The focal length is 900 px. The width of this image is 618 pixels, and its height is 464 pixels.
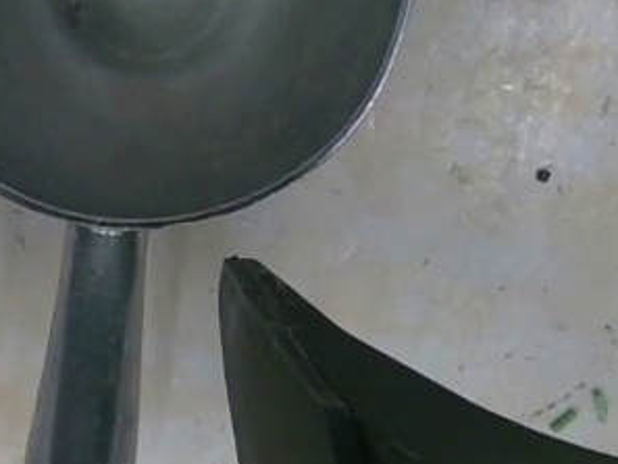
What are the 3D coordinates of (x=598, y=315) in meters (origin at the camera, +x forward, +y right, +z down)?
(0.192, 0.054, 0.016)

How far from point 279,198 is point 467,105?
39 millimetres

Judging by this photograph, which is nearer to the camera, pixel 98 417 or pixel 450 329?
pixel 98 417

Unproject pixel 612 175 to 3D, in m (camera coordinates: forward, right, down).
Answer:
(0.182, 0.055, -0.011)

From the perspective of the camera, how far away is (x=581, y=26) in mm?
172

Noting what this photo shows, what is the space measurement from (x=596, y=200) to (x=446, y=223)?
2.7 cm

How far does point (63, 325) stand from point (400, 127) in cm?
7.4

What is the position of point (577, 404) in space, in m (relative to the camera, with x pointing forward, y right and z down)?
(0.199, 0.052, 0.034)

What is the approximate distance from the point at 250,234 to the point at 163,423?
0.047 m

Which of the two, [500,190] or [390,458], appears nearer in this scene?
[390,458]

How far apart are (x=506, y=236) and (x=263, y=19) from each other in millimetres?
65

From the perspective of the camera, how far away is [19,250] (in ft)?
0.588

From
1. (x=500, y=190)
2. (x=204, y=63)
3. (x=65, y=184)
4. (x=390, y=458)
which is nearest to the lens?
(x=390, y=458)

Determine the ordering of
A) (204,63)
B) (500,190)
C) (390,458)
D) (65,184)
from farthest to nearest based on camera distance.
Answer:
(500,190)
(204,63)
(65,184)
(390,458)

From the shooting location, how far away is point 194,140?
0.470 ft

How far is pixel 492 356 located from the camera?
19.4 cm

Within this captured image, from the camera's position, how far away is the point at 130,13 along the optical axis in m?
0.158

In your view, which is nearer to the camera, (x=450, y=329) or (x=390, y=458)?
(x=390, y=458)

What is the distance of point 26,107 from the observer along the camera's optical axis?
0.457 feet

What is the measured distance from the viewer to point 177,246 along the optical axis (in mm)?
182

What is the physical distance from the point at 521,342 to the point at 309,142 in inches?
3.29

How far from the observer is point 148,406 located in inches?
7.63

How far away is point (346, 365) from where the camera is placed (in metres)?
0.101
